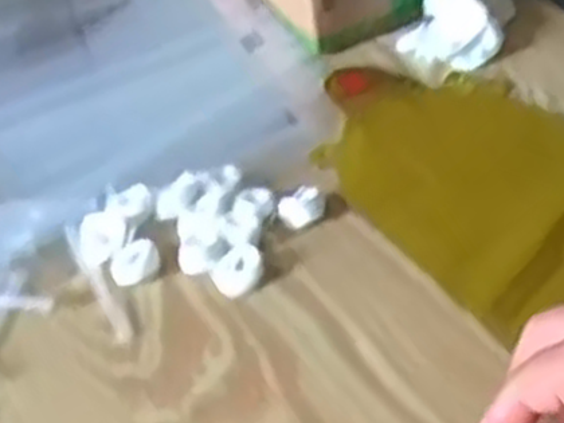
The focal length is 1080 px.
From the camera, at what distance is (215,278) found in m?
0.501

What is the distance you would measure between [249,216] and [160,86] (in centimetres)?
14.0

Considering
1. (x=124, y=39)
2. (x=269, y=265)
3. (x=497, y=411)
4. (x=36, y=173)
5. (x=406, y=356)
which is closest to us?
(x=497, y=411)

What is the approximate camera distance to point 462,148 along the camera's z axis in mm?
542

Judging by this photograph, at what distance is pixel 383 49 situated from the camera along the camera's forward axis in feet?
2.049

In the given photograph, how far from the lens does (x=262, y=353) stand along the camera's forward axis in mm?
472

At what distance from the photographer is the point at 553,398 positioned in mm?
351

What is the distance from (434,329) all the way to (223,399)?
94 mm

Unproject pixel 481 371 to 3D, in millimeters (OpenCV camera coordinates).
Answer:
(83, 67, 447)

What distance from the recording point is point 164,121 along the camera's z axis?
0.601 m

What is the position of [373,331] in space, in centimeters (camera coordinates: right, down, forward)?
(4.0, 5.2, 47.3)

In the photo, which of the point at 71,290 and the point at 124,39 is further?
the point at 124,39

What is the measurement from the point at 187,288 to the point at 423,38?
8.54 inches

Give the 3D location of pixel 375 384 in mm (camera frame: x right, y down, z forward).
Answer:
(39, 72, 451)

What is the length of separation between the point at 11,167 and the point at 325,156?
16.4cm

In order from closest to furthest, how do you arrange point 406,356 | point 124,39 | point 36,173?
point 406,356 < point 36,173 < point 124,39

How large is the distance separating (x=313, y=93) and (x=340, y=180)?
75 mm

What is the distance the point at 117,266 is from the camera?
0.514m

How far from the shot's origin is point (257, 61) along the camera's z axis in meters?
0.630

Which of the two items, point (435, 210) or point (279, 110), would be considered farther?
point (279, 110)

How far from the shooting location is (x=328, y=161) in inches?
21.80

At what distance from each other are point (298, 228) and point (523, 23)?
0.213m

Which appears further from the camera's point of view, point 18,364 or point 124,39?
point 124,39
